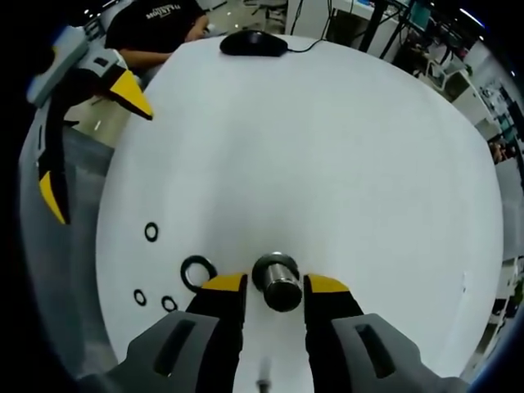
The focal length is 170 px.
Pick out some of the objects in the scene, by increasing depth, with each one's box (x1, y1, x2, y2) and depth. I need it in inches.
metal cylinder: [252, 253, 302, 312]; 3.5 in
black rubber ring: [180, 255, 218, 293]; 5.4 in

